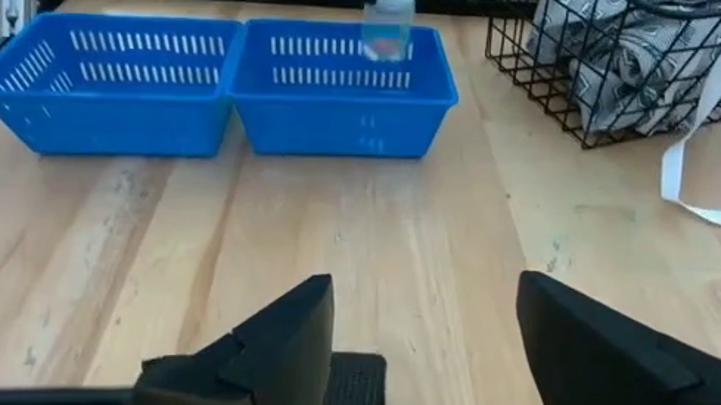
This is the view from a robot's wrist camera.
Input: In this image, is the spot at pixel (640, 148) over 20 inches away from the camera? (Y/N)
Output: N
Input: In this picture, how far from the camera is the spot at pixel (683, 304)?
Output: The camera's distance to the spot at pixel (683, 304) comes out to 10.7 inches.
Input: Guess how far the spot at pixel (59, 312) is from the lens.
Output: Looking through the camera, the spot at pixel (59, 312) is about 9.9 inches away.
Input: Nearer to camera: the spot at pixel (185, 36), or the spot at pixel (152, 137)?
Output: Of the spot at pixel (185, 36) and the spot at pixel (152, 137), the shallower in depth is the spot at pixel (152, 137).
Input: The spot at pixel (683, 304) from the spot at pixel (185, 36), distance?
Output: The distance of the spot at pixel (683, 304) from the spot at pixel (185, 36) is about 15.6 inches.
